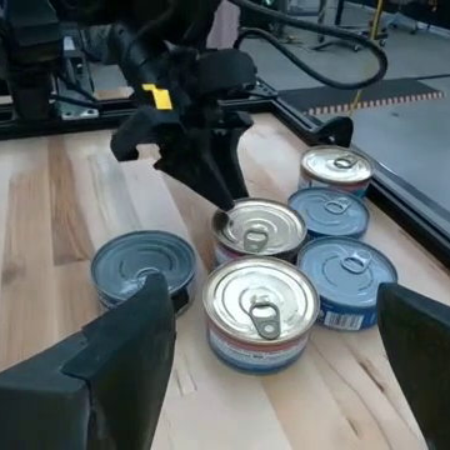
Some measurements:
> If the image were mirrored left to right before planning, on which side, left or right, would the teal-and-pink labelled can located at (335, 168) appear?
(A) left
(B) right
(A) left
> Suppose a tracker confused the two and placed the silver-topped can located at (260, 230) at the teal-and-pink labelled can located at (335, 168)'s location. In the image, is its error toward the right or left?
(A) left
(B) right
(B) right
